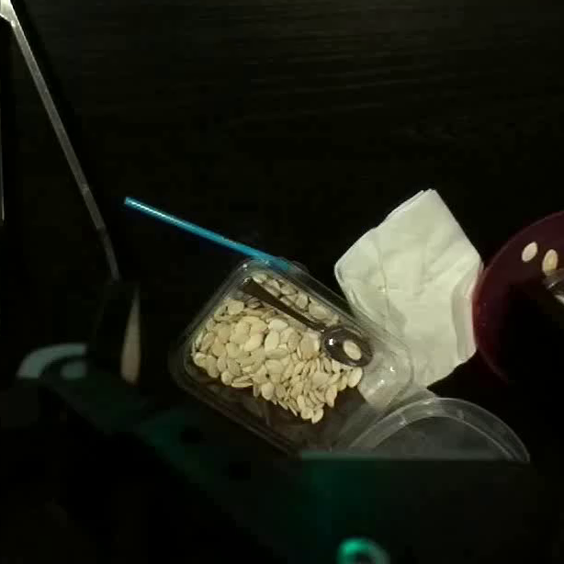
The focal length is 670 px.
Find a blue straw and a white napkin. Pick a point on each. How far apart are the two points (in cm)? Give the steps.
Blue straw: at (133, 204), depth ≈ 58.8 cm
White napkin: at (407, 268), depth ≈ 59.7 cm
Gap in the image plane ≈ 24.8 cm
Depth gap = 59.7 − 58.8 = 0.9 cm
Distance = √(gap in the image plane² + depth gap²) = √(24.8² + 0.9²) = 24.8 cm
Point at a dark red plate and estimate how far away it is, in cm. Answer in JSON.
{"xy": [562, 231], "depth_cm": 58.6}
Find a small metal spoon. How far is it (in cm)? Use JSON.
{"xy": [337, 335], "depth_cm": 60.4}
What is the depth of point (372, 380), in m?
0.62
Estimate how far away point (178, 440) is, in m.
0.09
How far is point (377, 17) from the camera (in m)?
0.54
